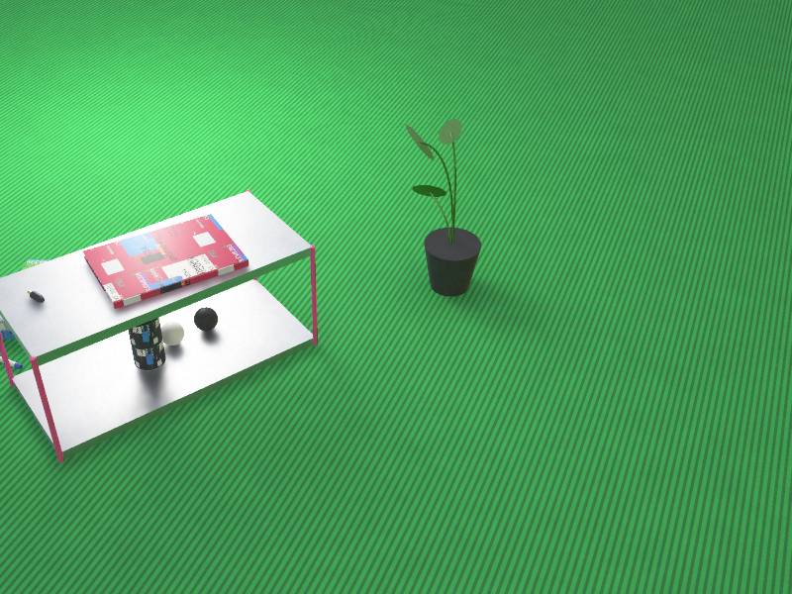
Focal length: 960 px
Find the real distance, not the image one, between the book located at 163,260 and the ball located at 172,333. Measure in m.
~0.2 m

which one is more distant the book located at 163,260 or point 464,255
point 464,255

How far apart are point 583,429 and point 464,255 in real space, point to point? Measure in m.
~0.4 m

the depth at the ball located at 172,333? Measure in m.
~1.7 m

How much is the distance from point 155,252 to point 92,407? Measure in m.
~0.3 m

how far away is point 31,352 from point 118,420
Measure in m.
~0.2 m

